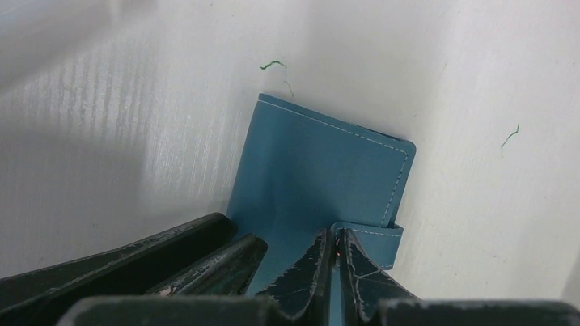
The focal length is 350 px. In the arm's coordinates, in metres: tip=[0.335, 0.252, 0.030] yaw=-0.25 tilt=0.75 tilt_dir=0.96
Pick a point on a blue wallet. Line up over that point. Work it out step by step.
Blue wallet: pixel (323, 169)
Spot straight below the gripper: (324, 225)
Error right in the picture ≈ 0.000 m
Error up in the picture ≈ 0.026 m
Picture right, in the arm's axes = (cos(yaw), sin(yaw)) = (cos(-0.25), sin(-0.25)) = (0.969, -0.247)
Picture up, in the arm's axes = (-sin(yaw), cos(yaw)) = (0.247, 0.969)
Move = error right × picture right + error up × picture up = 0.000 × (0.969, -0.247) + 0.026 × (0.247, 0.969) = (0.006, 0.025) m
Target = tip + move = (0.335, 0.252) + (0.006, 0.025) = (0.341, 0.277) m
Length of the move = √(0.006² + 0.025²) = 0.026 m
Lined up to begin with (within 0.02 m)? 0.026 ≥ 0.02, so no
